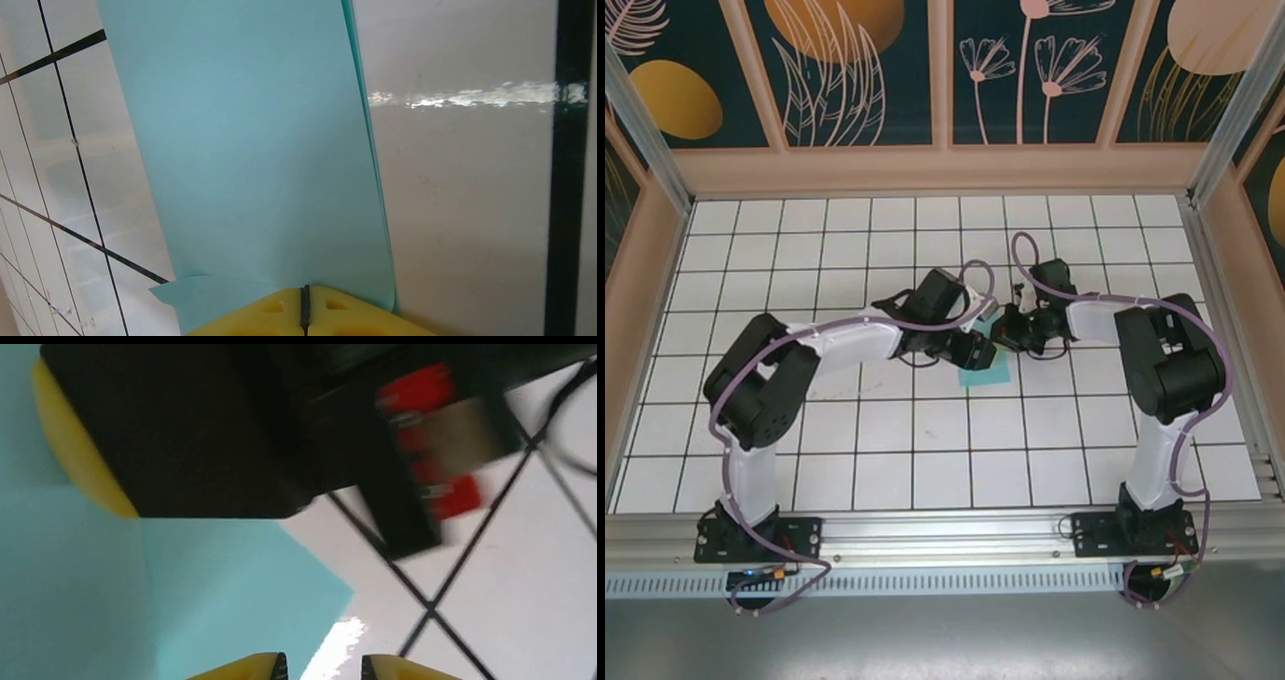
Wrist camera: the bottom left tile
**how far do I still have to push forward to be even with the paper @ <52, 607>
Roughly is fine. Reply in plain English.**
26 mm ahead.

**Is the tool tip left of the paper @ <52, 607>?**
No.

